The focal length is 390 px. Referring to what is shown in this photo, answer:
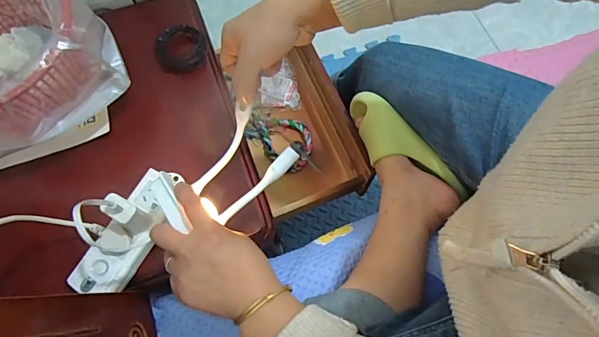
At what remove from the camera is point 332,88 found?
0.668 metres

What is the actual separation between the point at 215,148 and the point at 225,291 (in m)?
0.339

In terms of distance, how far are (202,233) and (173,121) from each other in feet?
1.027

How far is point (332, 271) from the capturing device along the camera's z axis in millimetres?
508

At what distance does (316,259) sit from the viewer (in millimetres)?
520

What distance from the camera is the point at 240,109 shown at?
394 mm

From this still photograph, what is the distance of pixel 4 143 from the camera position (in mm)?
476

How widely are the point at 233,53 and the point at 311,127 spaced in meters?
0.395

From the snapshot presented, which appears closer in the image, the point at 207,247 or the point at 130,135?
the point at 207,247

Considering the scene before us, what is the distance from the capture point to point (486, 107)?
0.508 metres

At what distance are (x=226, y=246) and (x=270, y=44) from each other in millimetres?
184

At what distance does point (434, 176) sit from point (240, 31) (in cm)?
35.6

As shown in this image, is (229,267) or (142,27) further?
(142,27)

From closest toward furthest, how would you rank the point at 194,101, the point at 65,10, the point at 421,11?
the point at 421,11
the point at 65,10
the point at 194,101

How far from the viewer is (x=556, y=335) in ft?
0.658

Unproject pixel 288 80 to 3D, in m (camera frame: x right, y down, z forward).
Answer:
(-0.022, -0.178, 0.782)

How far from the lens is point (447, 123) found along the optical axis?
541 mm

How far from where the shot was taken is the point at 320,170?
0.736m

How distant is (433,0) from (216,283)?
0.991 ft

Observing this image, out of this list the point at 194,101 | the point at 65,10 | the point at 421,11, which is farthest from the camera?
the point at 194,101

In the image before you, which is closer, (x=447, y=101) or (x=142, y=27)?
(x=447, y=101)

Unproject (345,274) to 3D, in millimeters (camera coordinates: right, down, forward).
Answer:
(61, 140, 513)

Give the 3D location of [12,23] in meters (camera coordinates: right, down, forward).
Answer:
(-0.424, -0.214, 0.575)
